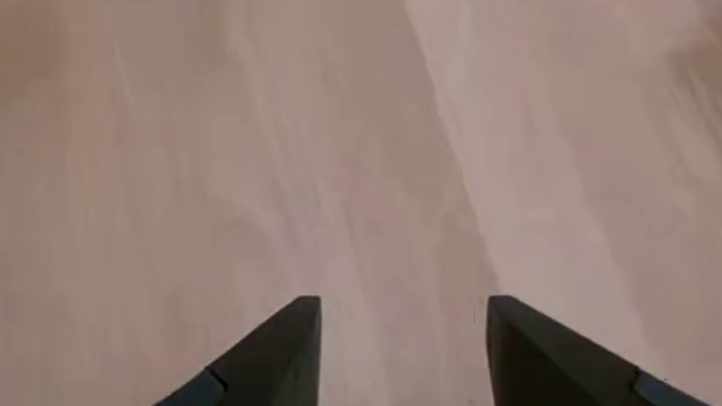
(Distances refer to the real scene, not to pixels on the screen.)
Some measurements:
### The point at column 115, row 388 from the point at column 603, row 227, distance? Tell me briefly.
Straight line: 0.180 meters.

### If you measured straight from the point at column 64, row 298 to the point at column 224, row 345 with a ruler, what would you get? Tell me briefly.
Somewhere around 0.054 meters.

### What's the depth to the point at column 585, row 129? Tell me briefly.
Somewhere near 0.242 meters.

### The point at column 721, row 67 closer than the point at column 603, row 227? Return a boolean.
false

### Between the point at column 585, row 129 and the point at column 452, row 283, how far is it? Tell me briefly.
About 0.090 meters apart.

